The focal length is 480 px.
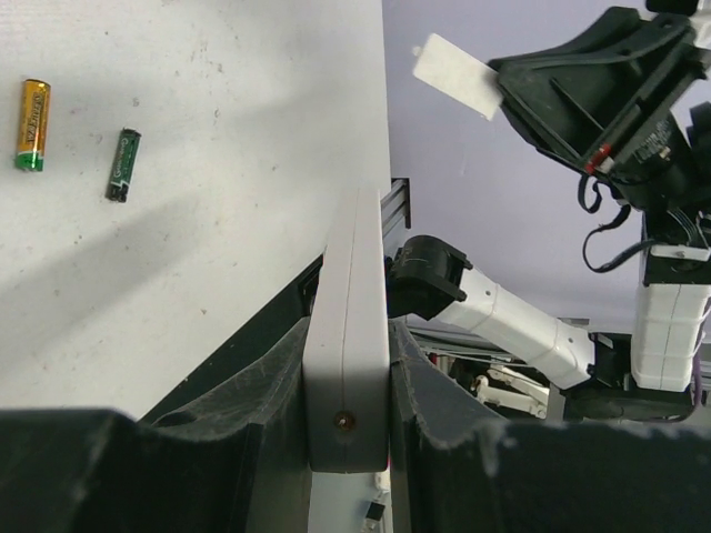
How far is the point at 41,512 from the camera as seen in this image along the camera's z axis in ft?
0.10

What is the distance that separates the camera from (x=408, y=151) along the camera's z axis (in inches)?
32.19

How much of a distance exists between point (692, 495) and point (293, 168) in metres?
0.47

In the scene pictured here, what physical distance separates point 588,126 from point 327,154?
311mm

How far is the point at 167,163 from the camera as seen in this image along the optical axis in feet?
1.07

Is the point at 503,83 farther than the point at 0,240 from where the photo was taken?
Yes

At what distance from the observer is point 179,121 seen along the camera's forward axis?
33.1 centimetres

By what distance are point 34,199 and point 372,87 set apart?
50.3 cm

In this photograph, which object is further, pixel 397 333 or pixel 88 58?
pixel 88 58

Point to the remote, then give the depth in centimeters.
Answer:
(349,333), 11.3 centimeters

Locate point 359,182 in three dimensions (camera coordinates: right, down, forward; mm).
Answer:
(6, -112, 647)

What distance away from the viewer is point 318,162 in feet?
1.74

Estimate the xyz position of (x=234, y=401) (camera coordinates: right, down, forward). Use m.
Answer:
(-0.021, 0.023, 0.083)

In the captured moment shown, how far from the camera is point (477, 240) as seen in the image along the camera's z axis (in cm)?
84.1

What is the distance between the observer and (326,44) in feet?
1.70

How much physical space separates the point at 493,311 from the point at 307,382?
46.1cm

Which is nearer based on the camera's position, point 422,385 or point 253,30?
point 422,385

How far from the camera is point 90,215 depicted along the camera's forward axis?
275 millimetres
